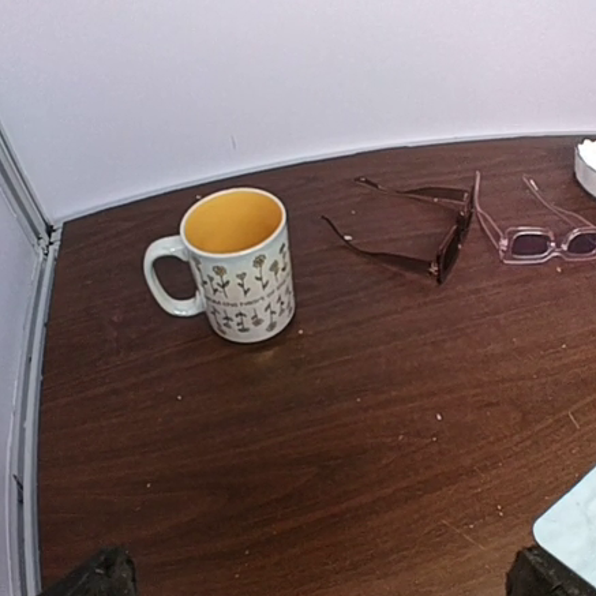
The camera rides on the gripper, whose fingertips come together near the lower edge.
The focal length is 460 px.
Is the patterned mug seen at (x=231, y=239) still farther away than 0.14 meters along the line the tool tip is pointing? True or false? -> True
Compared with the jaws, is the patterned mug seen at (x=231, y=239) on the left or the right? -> left
